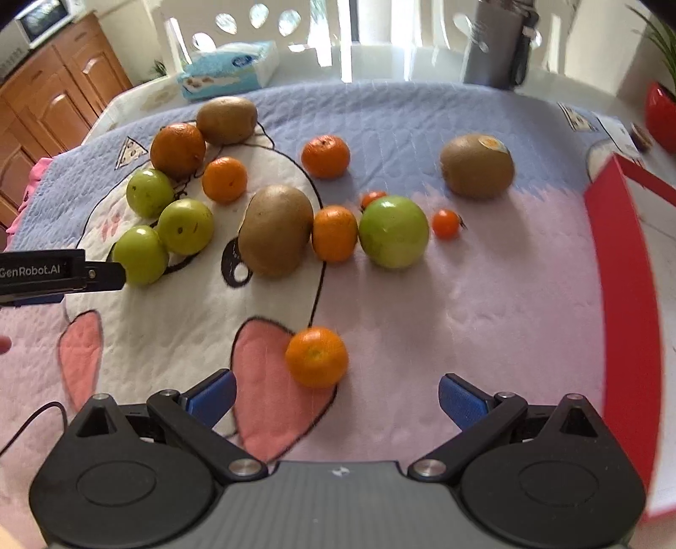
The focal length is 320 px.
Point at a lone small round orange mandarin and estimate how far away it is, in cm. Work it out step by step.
Position in the image: (317, 357)
Endpoints: (306, 329), (327, 387)
Apparent size = sqrt((327 - 306)^2 + (387 - 329)^2) = 62 px
True size: about 3.7 cm
Depth = focal length * true size / apparent size = 320 * 3.7 / 62 = 19.1 cm
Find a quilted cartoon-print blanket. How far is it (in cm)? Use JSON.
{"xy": [465, 296], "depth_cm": 21.3}
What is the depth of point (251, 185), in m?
0.263
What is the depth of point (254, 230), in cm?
19.8
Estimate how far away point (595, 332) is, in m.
0.192
